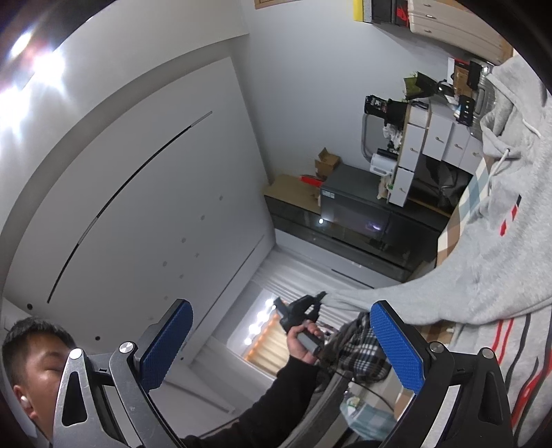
Point x=433, y=262 and point x=200, y=407 differ in depth, and the closer of them is point x=433, y=262.
Point x=199, y=239 and point x=211, y=371 differ in depth, and the closer of them is point x=199, y=239.
Point x=430, y=228 and point x=277, y=343 differ in depth, and the closer of them is point x=430, y=228.
Point x=295, y=135 sits 2.2 metres from the camera.
